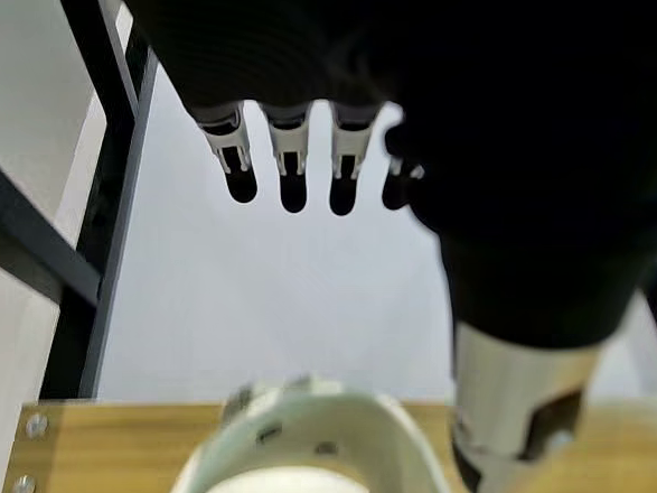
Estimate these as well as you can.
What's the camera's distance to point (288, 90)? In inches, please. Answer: It's roughly 2.8 inches from the lens.
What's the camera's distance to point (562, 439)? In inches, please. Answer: It's roughly 3.3 inches from the lens.
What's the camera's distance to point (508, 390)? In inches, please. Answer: It's roughly 2.8 inches from the lens.
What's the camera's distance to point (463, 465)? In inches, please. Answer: It's roughly 3.7 inches from the lens.
